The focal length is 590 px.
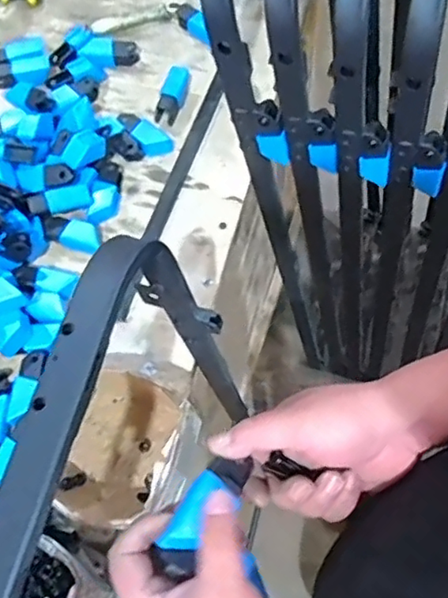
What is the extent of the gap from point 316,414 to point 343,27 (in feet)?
1.25

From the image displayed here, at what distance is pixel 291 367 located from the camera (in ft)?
4.85

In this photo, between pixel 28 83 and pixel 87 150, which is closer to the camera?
pixel 87 150

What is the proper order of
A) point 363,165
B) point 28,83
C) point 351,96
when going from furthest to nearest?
1. point 28,83
2. point 363,165
3. point 351,96

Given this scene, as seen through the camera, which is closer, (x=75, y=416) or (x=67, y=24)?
(x=75, y=416)

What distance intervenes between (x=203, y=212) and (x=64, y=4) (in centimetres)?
48.8

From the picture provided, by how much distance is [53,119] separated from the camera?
84.2 cm

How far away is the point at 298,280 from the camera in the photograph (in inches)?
40.13

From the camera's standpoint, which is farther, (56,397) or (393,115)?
(393,115)

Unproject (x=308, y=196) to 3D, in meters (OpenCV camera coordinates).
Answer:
(0.114, -0.137, 0.800)

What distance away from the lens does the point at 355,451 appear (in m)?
0.39

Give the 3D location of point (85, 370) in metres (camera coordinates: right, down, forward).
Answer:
(-0.087, 0.045, 0.372)

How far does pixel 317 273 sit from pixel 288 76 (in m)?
0.42

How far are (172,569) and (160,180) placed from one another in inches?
21.95

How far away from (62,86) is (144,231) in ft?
0.88

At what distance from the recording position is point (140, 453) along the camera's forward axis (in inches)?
25.92

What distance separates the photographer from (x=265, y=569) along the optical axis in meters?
1.20

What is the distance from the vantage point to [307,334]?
49.52 inches

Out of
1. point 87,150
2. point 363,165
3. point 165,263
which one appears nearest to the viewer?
point 165,263

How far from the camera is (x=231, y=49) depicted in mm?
625

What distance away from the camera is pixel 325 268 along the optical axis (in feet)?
3.20

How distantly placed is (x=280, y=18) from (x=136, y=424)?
1.477 ft

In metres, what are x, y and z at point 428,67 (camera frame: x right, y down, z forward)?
(0.196, -0.221, 0.570)
